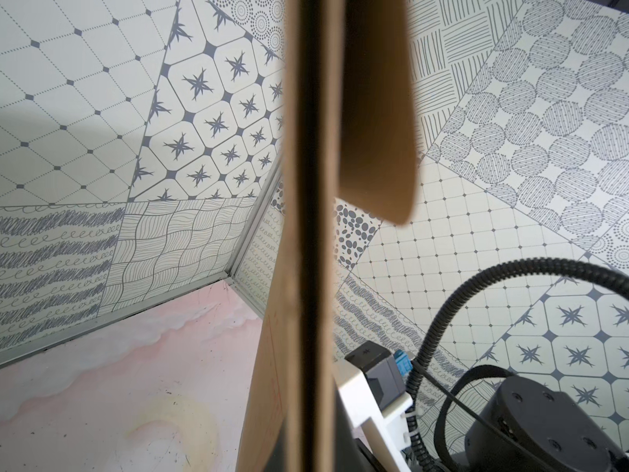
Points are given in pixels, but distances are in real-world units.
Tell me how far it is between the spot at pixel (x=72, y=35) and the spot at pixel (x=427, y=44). approx 0.632 m
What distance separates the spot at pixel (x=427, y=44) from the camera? Roughly 0.584 m from the viewpoint.
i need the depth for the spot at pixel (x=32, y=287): Close to 0.430 m.
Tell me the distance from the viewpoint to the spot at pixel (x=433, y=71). Looks like 0.585 m.
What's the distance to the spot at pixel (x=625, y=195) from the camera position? Depth: 0.478 m.
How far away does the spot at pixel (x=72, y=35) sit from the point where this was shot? Around 0.303 m.
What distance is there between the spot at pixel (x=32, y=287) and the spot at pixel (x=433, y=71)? Close to 0.851 m.
